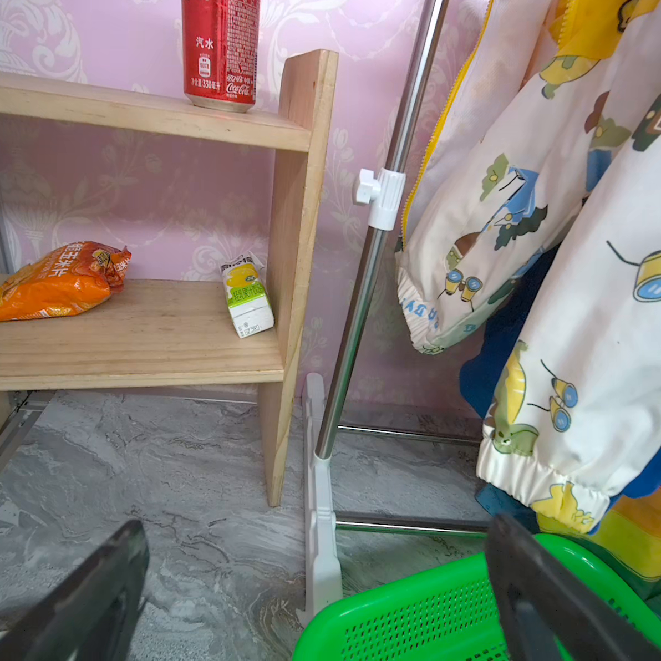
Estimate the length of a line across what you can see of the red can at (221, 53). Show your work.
Real span ~ 6.1 cm
Opposite edges: (183, 53), (256, 53)
Span in the image = 256 - 183 = 73 px
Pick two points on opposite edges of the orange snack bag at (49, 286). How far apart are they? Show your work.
Real span ~ 6.5 cm
Opposite edges: (36, 261), (65, 315)
Span in the image = sqrt((65 - 36)**2 + (315 - 261)**2) = 61 px
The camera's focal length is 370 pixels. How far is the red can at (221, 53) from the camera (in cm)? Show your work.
Distance = focal length * real span / span in the image = 370 * 6.1 / 73 = 30.9 cm
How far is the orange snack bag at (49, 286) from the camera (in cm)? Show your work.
Distance = focal length * real span / span in the image = 370 * 6.5 / 61 = 39.4 cm
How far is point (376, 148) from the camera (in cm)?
52.4
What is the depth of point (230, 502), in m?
0.495
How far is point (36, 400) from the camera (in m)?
0.578
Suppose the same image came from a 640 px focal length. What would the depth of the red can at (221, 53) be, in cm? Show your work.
Distance = focal length * real span / span in the image = 640 * 6.1 / 73 = 53.5 cm
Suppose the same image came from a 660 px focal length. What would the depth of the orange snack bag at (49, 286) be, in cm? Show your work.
Distance = focal length * real span / span in the image = 660 * 6.5 / 61 = 70.3 cm
